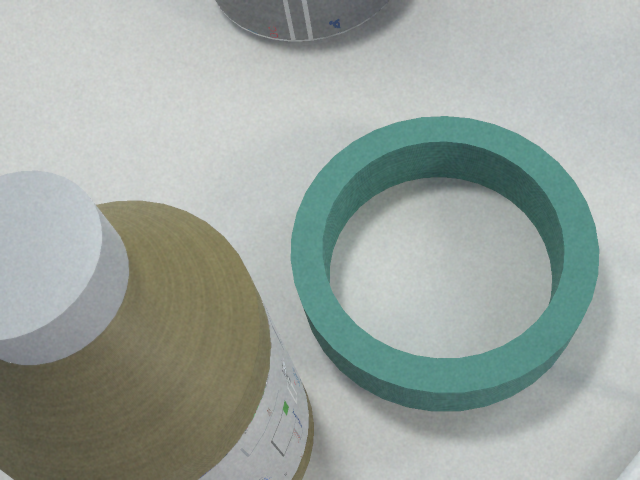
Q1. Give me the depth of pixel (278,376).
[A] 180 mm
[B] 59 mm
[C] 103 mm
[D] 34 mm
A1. [A] 180 mm

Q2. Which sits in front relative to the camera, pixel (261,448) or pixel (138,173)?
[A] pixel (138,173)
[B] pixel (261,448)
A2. [B] pixel (261,448)

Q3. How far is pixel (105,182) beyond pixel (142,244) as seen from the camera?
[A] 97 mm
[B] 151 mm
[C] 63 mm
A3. [B] 151 mm

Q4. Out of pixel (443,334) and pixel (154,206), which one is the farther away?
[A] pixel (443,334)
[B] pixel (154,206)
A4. [A] pixel (443,334)

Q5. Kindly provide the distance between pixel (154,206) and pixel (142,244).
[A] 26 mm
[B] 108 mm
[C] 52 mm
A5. [A] 26 mm

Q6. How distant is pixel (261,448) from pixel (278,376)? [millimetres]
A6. 18 mm

